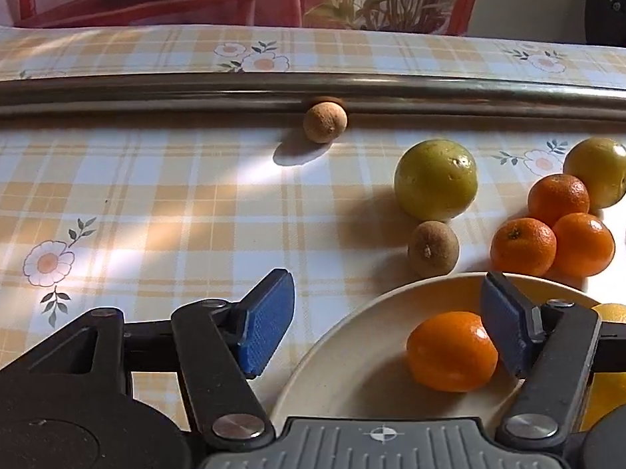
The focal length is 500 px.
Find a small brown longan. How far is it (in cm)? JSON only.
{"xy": [432, 242], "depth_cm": 24.3}
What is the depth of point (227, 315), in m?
0.098
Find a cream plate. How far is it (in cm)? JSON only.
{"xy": [354, 374], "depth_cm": 19.1}
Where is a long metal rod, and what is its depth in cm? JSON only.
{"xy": [140, 92], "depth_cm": 30.3}
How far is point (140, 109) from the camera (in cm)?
30.7
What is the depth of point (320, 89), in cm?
32.9
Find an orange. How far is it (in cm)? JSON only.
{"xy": [451, 353], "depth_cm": 18.6}
